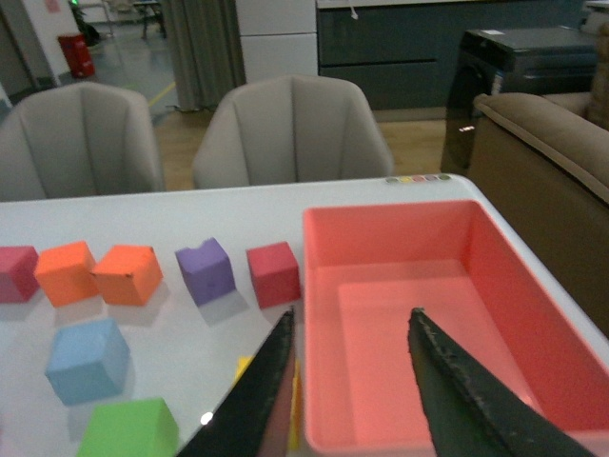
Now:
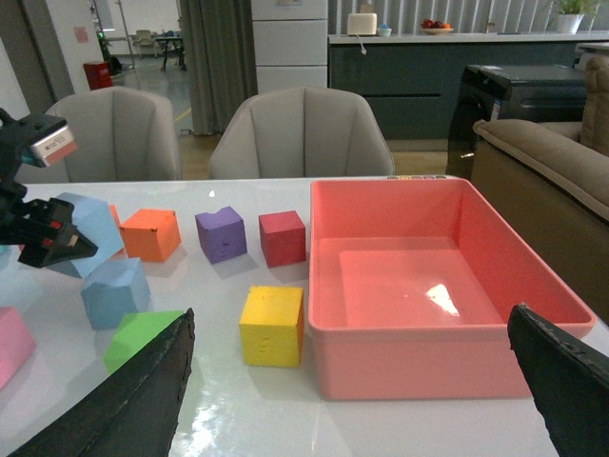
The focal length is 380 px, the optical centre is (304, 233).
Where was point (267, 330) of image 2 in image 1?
hidden
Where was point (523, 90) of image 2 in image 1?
[527, 60]
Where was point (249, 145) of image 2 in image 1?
[235, 144]
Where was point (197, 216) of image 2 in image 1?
[178, 253]
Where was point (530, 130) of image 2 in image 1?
[535, 106]
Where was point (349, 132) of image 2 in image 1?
[343, 126]
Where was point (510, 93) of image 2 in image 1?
[513, 64]
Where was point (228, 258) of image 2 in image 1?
[216, 298]
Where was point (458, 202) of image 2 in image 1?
[467, 226]
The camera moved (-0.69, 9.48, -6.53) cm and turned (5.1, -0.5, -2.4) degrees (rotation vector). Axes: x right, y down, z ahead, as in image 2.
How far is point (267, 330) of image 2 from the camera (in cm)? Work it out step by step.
Match in image 1: hidden, so can't triangulate
Estimated depth ≈ 38.2 cm
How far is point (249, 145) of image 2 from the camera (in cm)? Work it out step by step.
Match in image 1: (235, 144)
Lens distortion: small
Without the rotation = (235, 144) rotated by (-5.1, 0.5, 2.4) degrees = (243, 176)
Disparity in y = 176 - 145 = 31 px
Pixels from centre = 176 - 233 = -57 px
Depth = (focal length × move down - pixels from centre × move ahead) / disparity = (380 × 9.48 - (-57) × (-6.53)) / 31 = (3602.4 - 372.21) / 31 = 3230.19 / 31 = 104.2 cm
